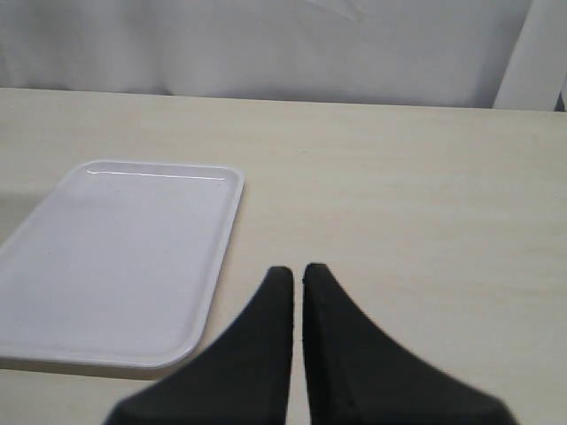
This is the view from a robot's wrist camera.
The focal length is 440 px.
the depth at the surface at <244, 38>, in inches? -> 26.5 inches
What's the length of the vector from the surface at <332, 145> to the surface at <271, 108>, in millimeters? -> 147 millimeters
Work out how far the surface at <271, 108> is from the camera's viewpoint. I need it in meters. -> 0.687 meters
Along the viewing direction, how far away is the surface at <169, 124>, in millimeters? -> 631 millimeters
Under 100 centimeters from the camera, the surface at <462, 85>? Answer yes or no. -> yes
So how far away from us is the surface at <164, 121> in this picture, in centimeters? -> 63.6 centimeters
